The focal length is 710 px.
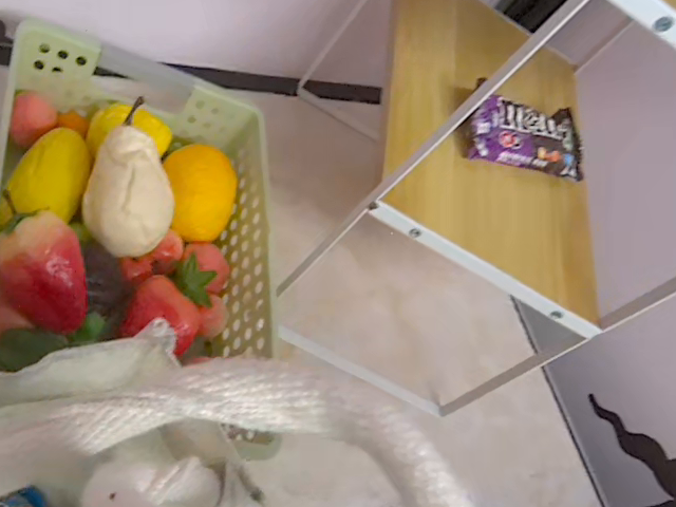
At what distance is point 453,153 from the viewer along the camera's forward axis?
584mm

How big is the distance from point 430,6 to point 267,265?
0.886 ft

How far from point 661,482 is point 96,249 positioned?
0.617 metres

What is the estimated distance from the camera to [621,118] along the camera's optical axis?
2.754 feet

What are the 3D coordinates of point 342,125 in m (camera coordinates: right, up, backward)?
(-0.005, 0.125, -0.814)

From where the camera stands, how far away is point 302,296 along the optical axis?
2.152ft

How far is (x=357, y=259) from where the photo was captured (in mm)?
724

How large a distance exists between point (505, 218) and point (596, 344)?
32.9 cm

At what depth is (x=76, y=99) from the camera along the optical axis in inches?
21.92

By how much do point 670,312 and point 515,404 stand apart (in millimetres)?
167

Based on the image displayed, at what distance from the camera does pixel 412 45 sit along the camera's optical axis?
0.627 metres

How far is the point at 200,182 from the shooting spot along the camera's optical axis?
54.9 centimetres

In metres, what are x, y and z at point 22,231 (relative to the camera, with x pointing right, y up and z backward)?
(-0.194, 0.015, -0.410)

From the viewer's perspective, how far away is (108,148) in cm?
48.3

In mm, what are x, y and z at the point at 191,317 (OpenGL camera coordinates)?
(-108, -43, -510)

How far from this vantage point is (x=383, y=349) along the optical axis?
2.251 feet
